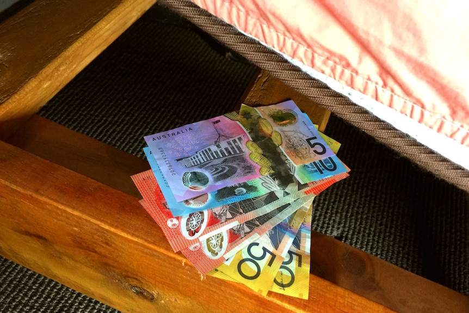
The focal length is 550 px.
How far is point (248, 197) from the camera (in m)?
0.470
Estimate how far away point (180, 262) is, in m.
0.413
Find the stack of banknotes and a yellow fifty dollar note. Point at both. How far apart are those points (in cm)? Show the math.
Stack of banknotes: pixel (242, 194), depth ≈ 47.1 cm
Yellow fifty dollar note: pixel (264, 254), depth ≈ 43.9 cm
Gap in the image plane ≈ 4.9 cm
Depth gap = 47.1 − 43.9 = 3.2 cm
Straight-line distance = √(gap in the image plane² + depth gap²) = √(4.9² + 3.2²) = 5.9 cm
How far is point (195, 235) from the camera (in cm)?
43.2
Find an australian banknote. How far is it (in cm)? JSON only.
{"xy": [216, 215], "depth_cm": 45.4}
